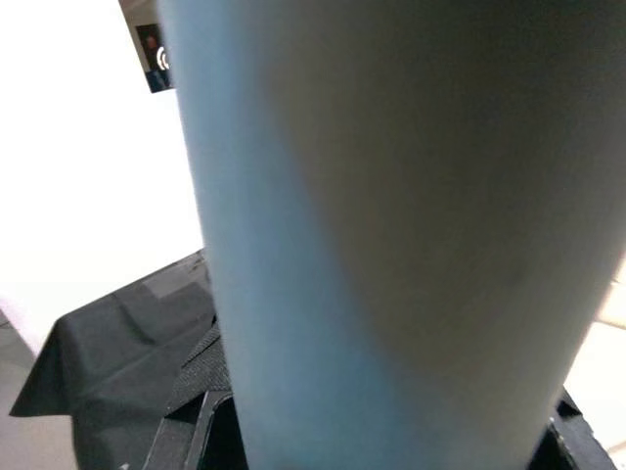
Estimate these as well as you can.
[request] Compared with the spot at x=593, y=450, is the spot at x=237, y=18 farther from the camera? (yes/no)
[reply] no
[request] What's the depth to the spot at x=426, y=130? No need to be exact.
[reply] Somewhere near 0.04m.
[request] Work out how far the spot at x=331, y=70 is from the camera's viewpoint. No need to be exact.
[reply] About 0.04m from the camera.
